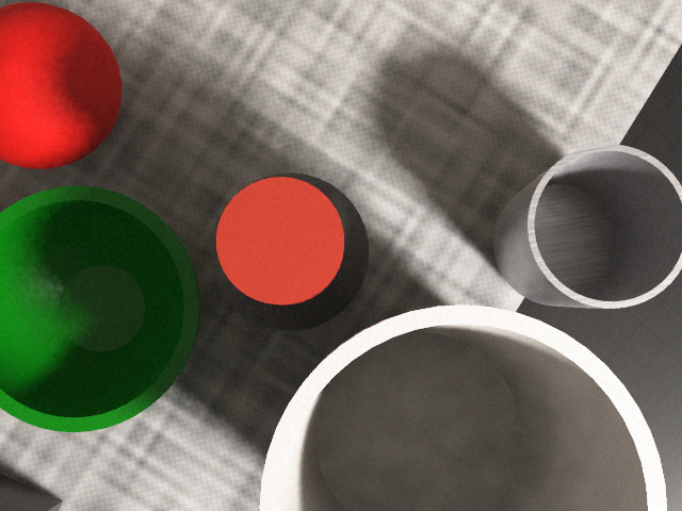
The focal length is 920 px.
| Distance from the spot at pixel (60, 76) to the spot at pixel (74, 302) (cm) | 8.8 centimetres |
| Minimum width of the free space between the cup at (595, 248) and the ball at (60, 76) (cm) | 14.0 centimetres |
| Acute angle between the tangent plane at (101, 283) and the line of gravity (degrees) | 90° |
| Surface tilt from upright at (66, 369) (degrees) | 46° |
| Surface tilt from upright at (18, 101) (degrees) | 67° |
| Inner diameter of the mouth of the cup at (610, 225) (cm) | 4.5 centimetres |
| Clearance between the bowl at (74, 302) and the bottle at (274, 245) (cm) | 1.3 centimetres |
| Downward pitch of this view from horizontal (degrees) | 86° |
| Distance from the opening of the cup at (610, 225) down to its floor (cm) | 6.6 centimetres |
